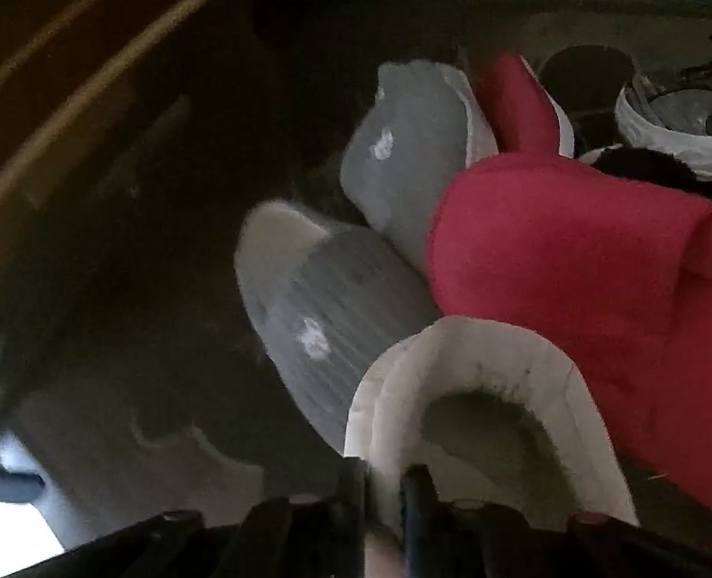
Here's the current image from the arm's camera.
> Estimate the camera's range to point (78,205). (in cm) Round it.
68 centimetres
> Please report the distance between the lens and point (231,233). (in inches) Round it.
23 inches
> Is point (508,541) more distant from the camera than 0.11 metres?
no
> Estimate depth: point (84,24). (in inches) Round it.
20 inches
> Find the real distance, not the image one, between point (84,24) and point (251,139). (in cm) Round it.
27 centimetres
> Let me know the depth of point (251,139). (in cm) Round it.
71 centimetres
